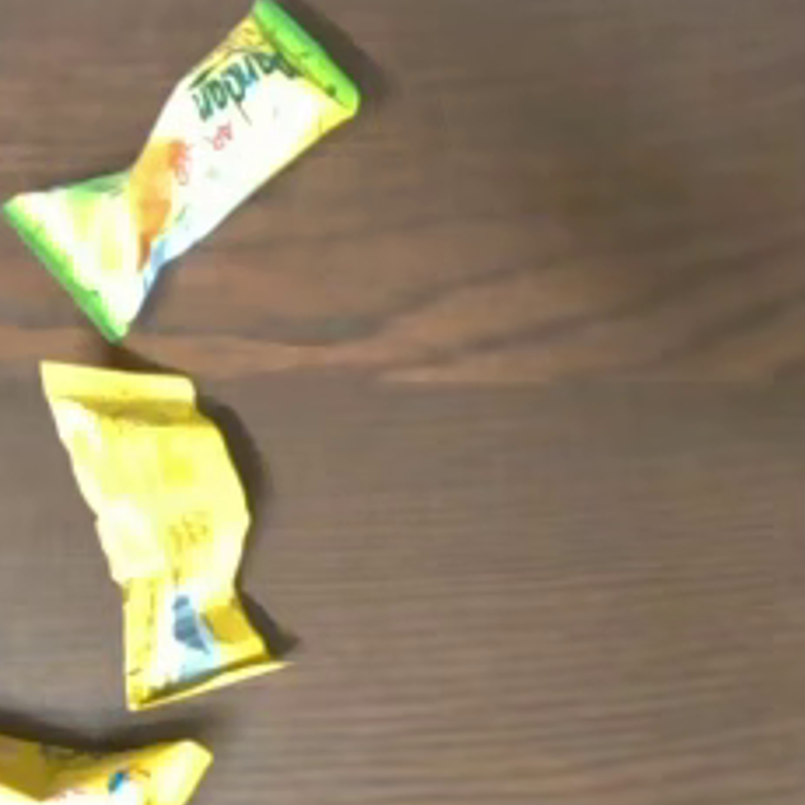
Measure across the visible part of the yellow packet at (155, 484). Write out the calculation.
Actual size ≈ 10.6 cm
Edge pixels: (125, 372), (209, 687)
Size in pixels = √((209 − 125)² + (687 − 372)²) = 326 px
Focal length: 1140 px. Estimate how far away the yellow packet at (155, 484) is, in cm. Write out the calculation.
Distance = focal length × actual size / size in pixels = 1140 × 10.6 / 326 = 37.1 cm
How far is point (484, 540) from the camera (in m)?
0.389
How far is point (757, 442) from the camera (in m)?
0.402
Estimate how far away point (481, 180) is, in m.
0.412
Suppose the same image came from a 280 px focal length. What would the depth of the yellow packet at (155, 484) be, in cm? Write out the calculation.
Distance = focal length × actual size / size in pixels = 280 × 10.6 / 326 = 9.1 cm
